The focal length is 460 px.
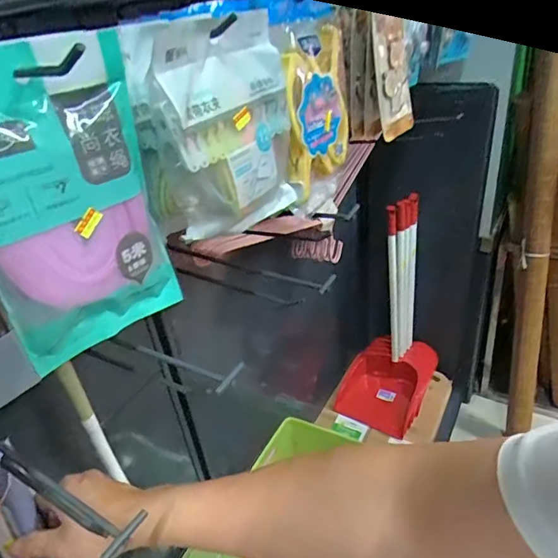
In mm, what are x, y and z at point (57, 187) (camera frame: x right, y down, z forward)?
(-152, -63, 319)

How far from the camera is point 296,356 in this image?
168.1 centimetres

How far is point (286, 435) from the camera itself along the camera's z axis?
1.373 meters

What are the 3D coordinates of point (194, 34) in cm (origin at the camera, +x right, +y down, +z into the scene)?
(-6.6, -18.9, 35.9)

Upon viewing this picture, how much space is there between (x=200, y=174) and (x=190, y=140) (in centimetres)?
3.0

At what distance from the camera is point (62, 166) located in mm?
318

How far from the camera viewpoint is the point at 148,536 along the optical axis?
1.266 ft

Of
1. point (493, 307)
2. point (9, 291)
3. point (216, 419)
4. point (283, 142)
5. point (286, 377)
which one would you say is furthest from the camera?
point (493, 307)

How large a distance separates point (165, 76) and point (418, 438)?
1.523m

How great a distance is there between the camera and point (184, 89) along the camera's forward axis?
354 millimetres

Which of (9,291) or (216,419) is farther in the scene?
(216,419)

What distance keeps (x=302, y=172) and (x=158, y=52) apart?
0.227 metres

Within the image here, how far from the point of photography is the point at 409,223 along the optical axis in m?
1.437

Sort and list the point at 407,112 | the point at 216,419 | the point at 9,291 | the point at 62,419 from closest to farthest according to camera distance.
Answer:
the point at 9,291 → the point at 62,419 → the point at 407,112 → the point at 216,419

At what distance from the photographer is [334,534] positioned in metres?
0.331

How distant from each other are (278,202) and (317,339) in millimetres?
1233

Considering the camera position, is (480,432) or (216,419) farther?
(480,432)

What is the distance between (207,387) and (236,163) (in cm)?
115.4

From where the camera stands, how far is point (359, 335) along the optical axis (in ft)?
5.696

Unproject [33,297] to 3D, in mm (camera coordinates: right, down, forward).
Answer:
(-179, 14, 337)

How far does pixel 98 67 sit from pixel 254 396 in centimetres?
140.1

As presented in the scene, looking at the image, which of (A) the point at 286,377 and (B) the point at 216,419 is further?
(A) the point at 286,377

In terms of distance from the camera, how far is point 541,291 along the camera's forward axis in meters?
1.485
